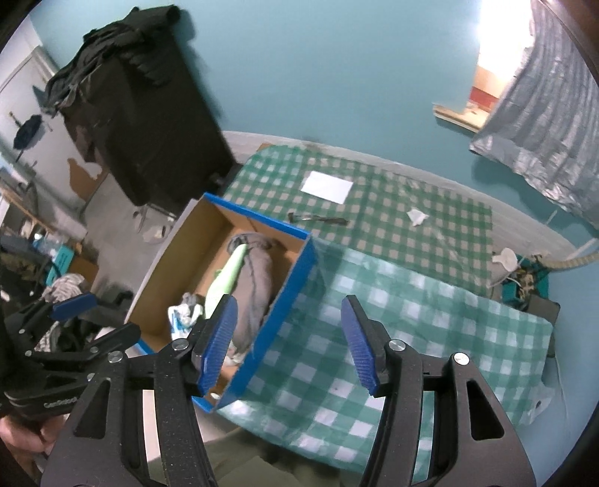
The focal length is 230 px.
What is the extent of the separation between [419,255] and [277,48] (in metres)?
0.891

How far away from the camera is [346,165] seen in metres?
0.936

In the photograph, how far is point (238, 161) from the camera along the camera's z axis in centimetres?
137.1

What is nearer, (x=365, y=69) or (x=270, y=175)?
(x=365, y=69)

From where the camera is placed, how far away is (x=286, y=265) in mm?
444

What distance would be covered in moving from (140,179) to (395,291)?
1.106 meters

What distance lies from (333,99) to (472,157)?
1.867 feet

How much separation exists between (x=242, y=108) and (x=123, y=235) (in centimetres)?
142.6

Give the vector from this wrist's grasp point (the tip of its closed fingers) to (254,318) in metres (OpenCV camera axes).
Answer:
(-0.046, 0.060, 0.152)

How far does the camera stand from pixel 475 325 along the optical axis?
31.8 cm

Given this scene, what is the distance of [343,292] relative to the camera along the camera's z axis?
1.323 ft

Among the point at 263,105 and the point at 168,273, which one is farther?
the point at 263,105

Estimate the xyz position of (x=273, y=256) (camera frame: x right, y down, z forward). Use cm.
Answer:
(-3.2, 2.7, 45.6)

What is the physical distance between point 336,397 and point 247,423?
169 millimetres

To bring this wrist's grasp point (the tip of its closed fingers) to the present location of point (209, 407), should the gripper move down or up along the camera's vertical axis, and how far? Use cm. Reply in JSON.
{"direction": "down", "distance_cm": 19.9}

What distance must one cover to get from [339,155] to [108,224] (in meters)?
2.059

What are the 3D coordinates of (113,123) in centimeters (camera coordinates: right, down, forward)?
(-66.4, -44.8, 59.2)

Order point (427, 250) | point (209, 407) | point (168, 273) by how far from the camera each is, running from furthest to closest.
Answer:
point (427, 250) > point (168, 273) > point (209, 407)

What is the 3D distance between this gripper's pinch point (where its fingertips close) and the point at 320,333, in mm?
282

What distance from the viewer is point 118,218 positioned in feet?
5.477

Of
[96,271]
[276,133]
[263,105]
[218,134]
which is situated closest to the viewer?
[263,105]

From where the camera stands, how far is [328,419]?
0.306 m

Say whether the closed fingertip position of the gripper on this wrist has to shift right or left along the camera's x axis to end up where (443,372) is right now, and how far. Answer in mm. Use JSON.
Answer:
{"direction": "right", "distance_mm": 59}

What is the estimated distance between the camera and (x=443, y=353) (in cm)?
31.5

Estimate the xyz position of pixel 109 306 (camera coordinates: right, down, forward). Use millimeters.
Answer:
(-994, 352, 954)

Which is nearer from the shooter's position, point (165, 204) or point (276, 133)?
point (276, 133)

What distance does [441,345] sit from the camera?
32.2 centimetres
